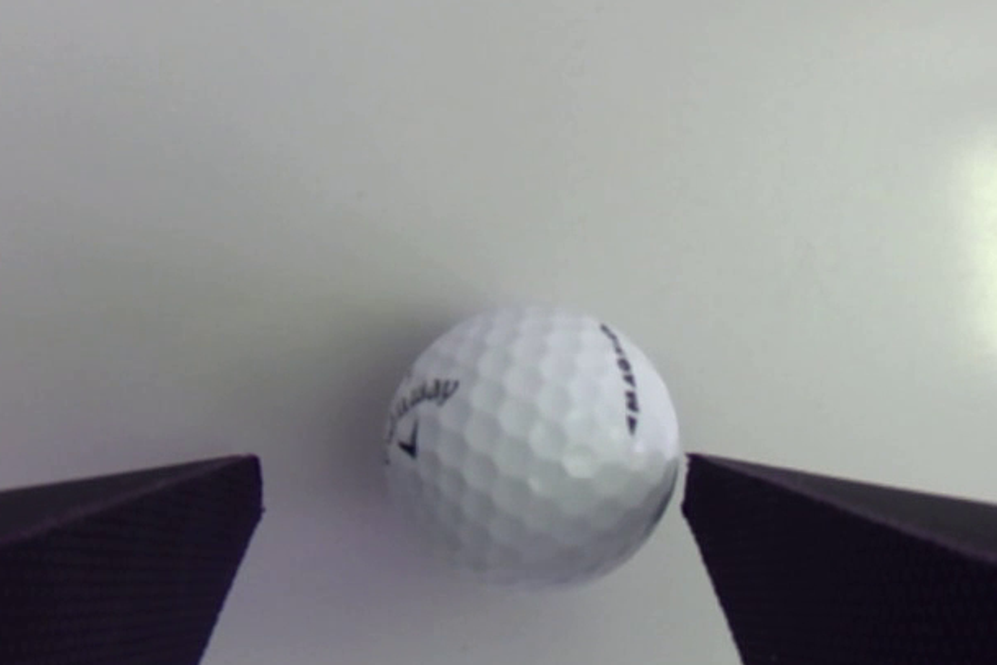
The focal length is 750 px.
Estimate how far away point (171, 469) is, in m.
0.093
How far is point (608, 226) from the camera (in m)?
0.132
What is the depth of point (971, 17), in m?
0.134
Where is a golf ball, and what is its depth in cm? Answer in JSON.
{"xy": [531, 444], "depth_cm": 9.5}
